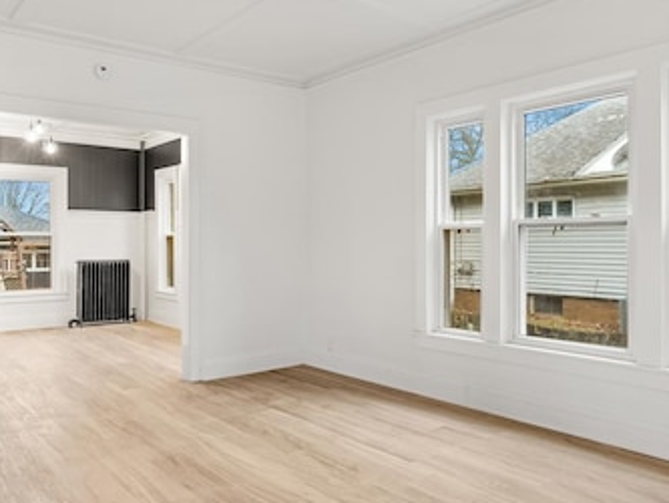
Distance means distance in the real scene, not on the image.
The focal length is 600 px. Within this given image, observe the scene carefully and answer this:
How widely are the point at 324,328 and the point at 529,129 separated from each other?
2.51 meters

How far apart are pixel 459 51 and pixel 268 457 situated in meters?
3.05

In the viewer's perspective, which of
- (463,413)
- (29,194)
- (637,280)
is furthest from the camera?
(29,194)

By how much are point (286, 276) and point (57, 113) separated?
236cm

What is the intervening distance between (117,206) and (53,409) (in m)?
5.15

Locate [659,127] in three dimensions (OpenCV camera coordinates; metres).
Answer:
(1.74, -0.65, 3.34)

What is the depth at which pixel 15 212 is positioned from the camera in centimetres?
808

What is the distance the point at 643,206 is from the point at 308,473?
7.60 ft

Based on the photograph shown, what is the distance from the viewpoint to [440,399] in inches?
174

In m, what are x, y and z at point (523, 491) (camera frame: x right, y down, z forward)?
(0.89, 1.14, 2.81)

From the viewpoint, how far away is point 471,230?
4482 mm

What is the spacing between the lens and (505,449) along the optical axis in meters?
3.38

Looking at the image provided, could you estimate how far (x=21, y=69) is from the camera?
13.7 feet

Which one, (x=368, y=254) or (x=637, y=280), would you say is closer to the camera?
(x=637, y=280)

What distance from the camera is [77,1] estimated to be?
3.73 m

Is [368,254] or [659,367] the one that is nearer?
[659,367]

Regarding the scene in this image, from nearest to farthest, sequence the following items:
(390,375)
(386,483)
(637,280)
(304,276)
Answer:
(386,483)
(637,280)
(390,375)
(304,276)

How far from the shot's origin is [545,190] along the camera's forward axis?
399 cm

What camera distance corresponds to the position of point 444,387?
4.42 metres

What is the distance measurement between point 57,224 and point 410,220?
5.70 metres

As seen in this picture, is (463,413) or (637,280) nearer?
(637,280)

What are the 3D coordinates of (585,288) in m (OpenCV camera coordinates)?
(1.54, 0.24, 3.76)

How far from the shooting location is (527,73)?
395 centimetres
